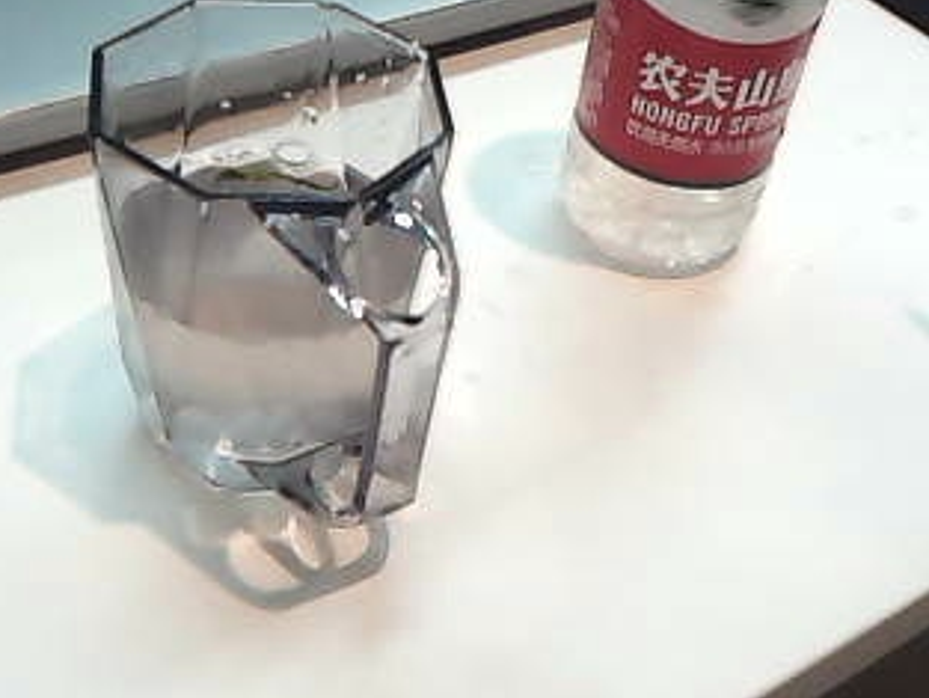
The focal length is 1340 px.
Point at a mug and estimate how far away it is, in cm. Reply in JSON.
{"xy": [277, 277], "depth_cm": 27.7}
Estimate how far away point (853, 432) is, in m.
0.378
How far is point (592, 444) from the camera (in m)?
0.365
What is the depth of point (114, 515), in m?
0.332
